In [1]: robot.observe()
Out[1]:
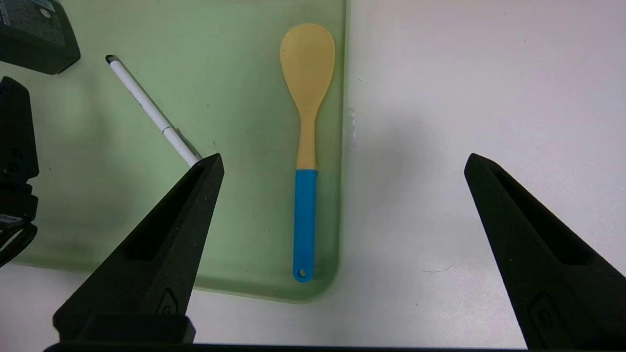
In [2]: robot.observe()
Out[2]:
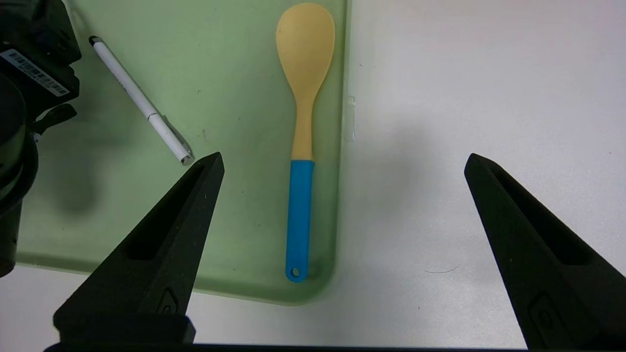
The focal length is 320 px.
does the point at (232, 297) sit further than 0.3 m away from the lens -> no
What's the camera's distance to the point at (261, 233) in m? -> 0.225 m from the camera.
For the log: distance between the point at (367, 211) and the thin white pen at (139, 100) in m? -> Just about 0.191 m.
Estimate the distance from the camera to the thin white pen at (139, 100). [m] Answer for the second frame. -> Around 0.243 m.
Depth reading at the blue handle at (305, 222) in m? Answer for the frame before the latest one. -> That's 0.220 m.
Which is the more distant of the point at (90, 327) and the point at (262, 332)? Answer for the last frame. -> I'd go with the point at (262, 332).
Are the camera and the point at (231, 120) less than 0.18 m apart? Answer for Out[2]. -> no
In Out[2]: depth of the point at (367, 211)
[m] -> The camera is 0.211 m from the point at (367, 211).
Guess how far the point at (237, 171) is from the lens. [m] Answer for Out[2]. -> It's 0.231 m away.
